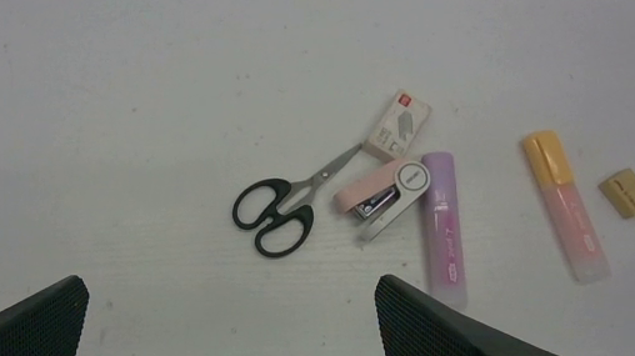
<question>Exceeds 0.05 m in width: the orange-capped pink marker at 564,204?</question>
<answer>No</answer>
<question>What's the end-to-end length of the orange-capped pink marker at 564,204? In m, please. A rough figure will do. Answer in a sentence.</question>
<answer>Measured end to end, the orange-capped pink marker at 564,204 is approximately 0.12 m.</answer>
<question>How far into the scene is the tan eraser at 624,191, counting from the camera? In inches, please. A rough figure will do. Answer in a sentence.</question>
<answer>In camera coordinates, the tan eraser at 624,191 has a depth of 14 in.</answer>
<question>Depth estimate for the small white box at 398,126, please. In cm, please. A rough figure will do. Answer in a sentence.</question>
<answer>Seen from the camera, the small white box at 398,126 lies at a depth of 37 cm.</answer>
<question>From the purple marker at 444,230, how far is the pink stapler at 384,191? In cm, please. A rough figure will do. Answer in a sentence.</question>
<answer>Going straight from the purple marker at 444,230 to the pink stapler at 384,191 covers 5 cm.</answer>
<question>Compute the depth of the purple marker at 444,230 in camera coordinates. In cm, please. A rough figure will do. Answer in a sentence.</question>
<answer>The range from the camera to the purple marker at 444,230 is 35 cm.</answer>
